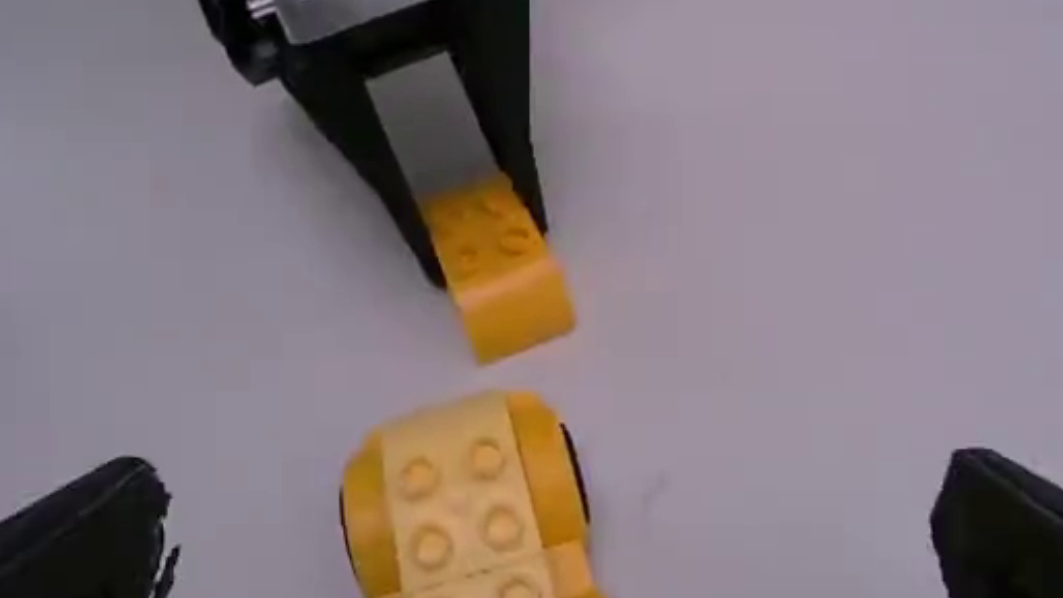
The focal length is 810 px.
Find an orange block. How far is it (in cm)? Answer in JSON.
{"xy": [501, 270], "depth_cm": 24.1}
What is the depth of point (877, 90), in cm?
30.9
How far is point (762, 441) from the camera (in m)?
0.23
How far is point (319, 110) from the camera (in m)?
0.23
